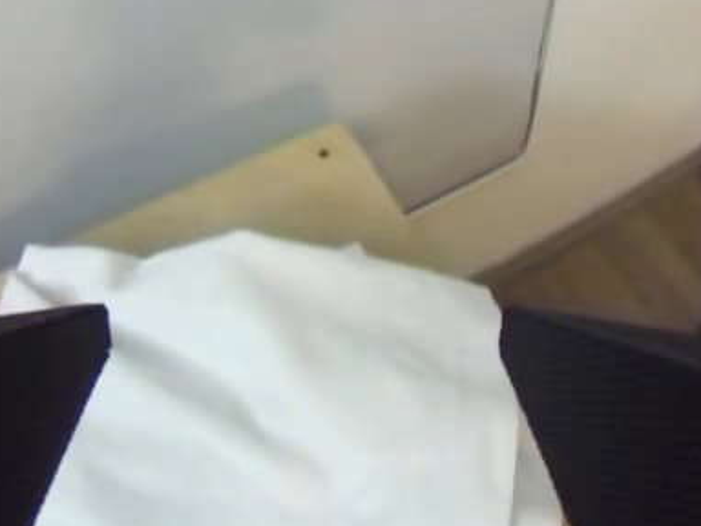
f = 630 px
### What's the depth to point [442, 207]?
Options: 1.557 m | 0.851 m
0.851 m

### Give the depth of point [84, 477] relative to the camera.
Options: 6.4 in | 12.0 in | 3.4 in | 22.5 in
12.0 in

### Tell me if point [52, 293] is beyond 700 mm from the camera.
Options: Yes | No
No

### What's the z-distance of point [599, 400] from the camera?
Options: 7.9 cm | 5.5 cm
7.9 cm

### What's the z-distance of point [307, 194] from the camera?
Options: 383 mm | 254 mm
383 mm

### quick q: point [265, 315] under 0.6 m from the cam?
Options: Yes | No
Yes

